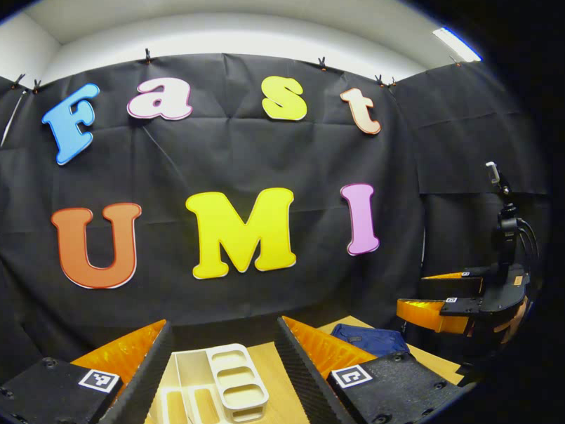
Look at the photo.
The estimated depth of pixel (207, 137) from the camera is 23.5in.
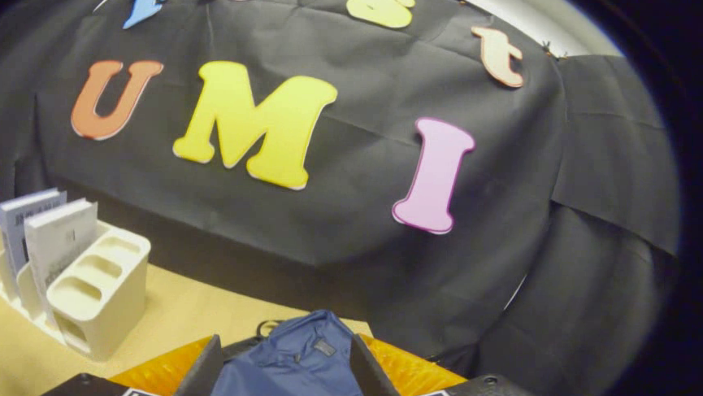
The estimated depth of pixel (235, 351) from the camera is 15.3in.
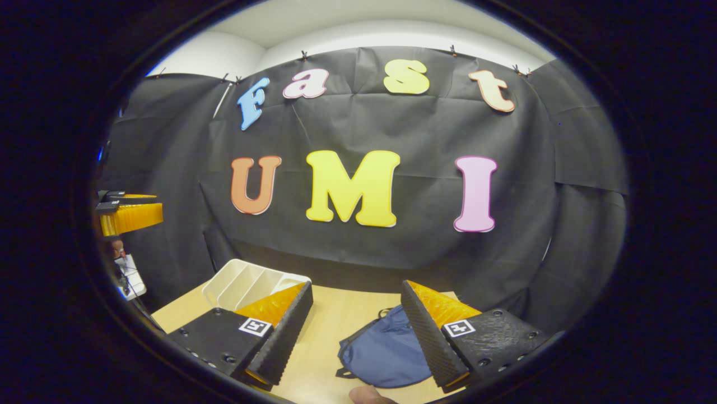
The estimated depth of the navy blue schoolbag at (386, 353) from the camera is 14.8in.
